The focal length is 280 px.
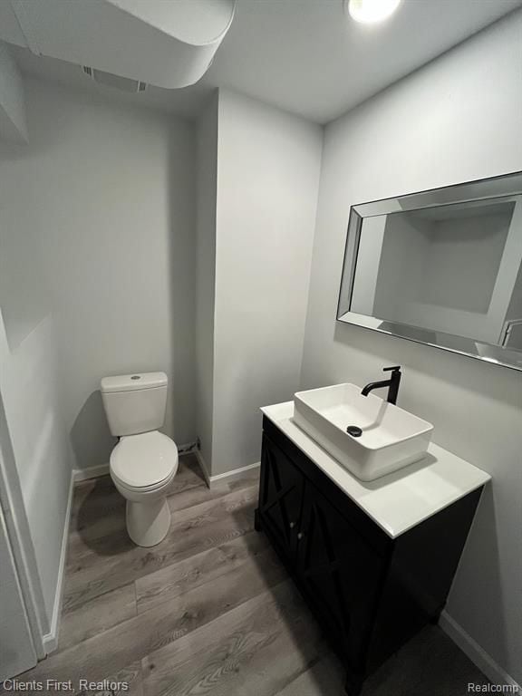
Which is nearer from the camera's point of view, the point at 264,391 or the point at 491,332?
the point at 491,332

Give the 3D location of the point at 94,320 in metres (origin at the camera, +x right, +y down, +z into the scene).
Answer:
(-1.06, -0.18, 1.80)

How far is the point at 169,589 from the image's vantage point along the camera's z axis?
4.50 ft

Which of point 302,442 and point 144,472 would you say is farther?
point 144,472

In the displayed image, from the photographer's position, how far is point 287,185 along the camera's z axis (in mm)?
1703

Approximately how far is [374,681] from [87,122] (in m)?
2.91

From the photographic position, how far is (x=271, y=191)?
65.3 inches

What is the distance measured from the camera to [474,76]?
3.43 feet

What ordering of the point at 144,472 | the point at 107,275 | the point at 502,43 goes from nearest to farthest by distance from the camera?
the point at 502,43 < the point at 144,472 < the point at 107,275

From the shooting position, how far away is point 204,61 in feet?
3.36

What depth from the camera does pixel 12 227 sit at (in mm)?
1487

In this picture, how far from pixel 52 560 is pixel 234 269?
1653 mm

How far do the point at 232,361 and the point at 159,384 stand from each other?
50 centimetres

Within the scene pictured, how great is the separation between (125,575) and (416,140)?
2.48 meters

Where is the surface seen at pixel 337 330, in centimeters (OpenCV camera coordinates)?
(48, -11, 177)

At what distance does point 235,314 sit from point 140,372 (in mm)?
825

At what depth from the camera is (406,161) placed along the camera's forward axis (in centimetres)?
130

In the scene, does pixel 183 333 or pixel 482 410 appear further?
pixel 183 333

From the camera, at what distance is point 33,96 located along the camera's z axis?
55.6 inches

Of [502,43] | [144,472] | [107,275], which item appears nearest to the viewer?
[502,43]

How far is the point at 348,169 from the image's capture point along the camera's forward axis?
1593 millimetres

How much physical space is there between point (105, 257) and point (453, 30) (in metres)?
1.89

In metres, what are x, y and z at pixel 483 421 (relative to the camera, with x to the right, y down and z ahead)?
(0.87, 0.29, 1.10)
